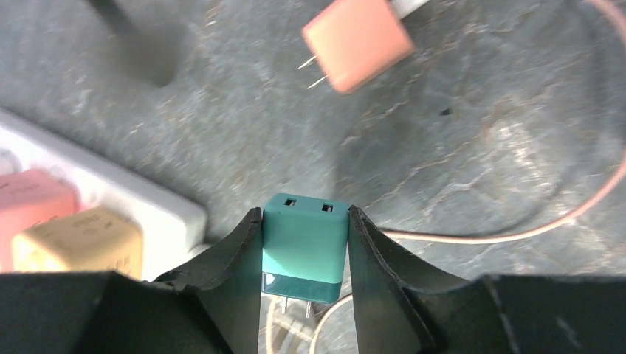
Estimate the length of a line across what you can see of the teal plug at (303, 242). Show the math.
Real size ≈ 4.7 cm
Opposite edges: (296, 298), (309, 197)
Size in pixels = √((309 - 296)² + (298 - 197)²) = 102 px
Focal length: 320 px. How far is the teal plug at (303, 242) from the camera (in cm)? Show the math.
Depth = focal length · real size / size in pixels = 320 · 4.7 / 102 = 14.7 cm
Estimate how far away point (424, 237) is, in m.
0.19
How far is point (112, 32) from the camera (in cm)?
25.5
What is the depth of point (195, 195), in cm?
25.8
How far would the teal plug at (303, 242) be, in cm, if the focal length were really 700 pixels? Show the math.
Depth = focal length · real size / size in pixels = 700 · 4.7 / 102 = 32.3 cm
